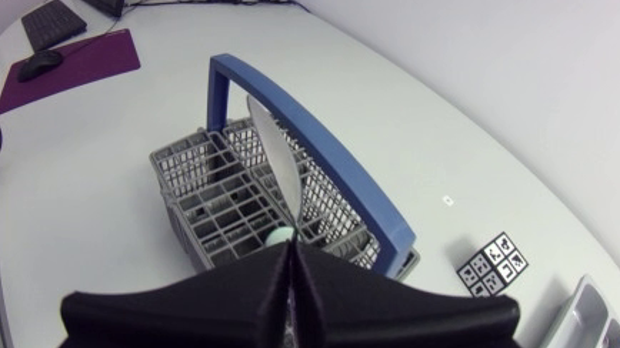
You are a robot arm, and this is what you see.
Depth-wise, how much farther is the spot at (472,213) than the spot at (233,186)? Use a full sentence.
Answer: Along the optical axis, the spot at (472,213) is offset behind the spot at (233,186) by 18.8 cm.
At what distance from the camera does the spot at (19,194) appear? Use a full sentence.
Answer: Seen from the camera, the spot at (19,194) lies at a depth of 33.2 cm.
What depth does the camera see the spot at (126,147) at? Use a full sentence.
Answer: The distance between the lens and the spot at (126,147) is 43.4 cm.
Which sits further from the lens, the spot at (560,161) or the spot at (173,236)? Use a full sentence.
Answer: Seen from the camera, of the spot at (173,236) and the spot at (560,161) the further one is the spot at (560,161).
Could you tell me how far apart the spot at (357,80) and the spot at (173,236) really are? Use a full sentence.
Answer: Between the spot at (357,80) and the spot at (173,236), the distance is 49.6 cm.
